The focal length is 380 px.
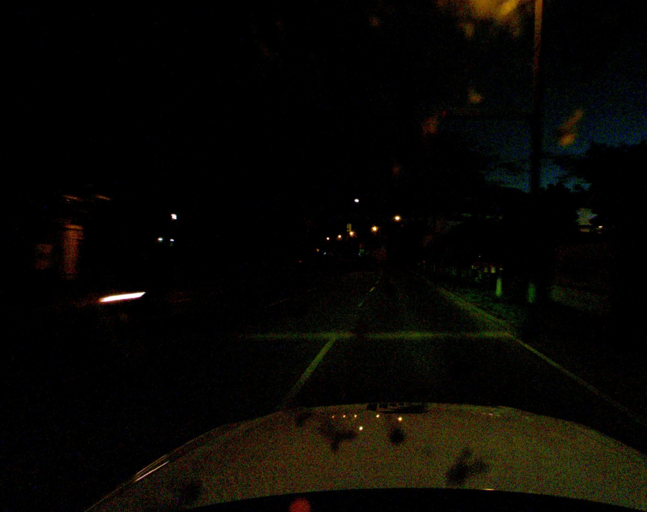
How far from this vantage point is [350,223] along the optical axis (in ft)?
166

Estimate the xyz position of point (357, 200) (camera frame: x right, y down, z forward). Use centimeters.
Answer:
(399, -600, 4167)

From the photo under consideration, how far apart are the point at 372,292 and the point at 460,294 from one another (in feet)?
14.0

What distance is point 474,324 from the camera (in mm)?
8174

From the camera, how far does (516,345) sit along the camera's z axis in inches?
242

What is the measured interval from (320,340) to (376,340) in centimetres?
106

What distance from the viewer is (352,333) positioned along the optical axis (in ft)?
25.6

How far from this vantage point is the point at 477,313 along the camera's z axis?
9.97 meters

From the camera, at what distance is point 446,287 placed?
18.2 metres

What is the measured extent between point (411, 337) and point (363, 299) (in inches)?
290

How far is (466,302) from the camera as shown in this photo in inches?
484

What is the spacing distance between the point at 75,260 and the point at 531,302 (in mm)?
15930

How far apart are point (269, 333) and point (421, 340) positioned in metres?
3.18

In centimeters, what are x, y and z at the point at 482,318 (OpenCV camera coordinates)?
(408, 159, 900)

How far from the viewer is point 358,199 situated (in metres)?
41.4

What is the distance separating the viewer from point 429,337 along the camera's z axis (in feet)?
23.2

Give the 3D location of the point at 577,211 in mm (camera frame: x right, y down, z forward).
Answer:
(27066, -4696, 35870)

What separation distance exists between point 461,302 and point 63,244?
1473cm
